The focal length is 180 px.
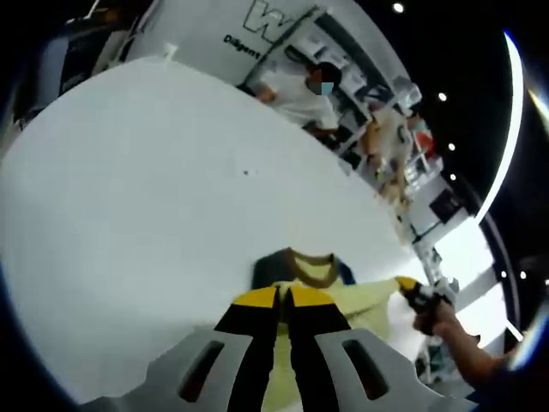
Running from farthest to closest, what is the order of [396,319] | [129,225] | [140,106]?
[396,319], [140,106], [129,225]

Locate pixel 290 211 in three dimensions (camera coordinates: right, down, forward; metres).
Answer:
(0.021, 0.007, 0.330)

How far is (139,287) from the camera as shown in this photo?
5.18 inches

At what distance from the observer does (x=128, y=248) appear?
0.144 metres

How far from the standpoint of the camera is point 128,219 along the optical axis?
158 mm

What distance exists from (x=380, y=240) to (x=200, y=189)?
52.7 cm

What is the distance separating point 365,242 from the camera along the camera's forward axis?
1.453ft

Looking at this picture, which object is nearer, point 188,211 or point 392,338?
point 188,211

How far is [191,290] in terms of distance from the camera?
16.6cm

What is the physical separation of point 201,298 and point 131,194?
153 mm

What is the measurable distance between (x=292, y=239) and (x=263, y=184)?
0.112 metres

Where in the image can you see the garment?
[316,276]

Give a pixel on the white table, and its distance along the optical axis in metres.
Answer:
[129,196], 0.171 metres

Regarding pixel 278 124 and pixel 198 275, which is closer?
pixel 198 275

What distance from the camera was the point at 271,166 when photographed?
1.242 feet

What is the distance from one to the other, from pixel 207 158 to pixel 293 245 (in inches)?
8.04

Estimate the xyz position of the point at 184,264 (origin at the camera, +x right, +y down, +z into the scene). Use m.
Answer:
(-0.105, 0.063, 0.176)

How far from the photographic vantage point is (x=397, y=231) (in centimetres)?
69.8

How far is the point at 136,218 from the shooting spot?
0.166m
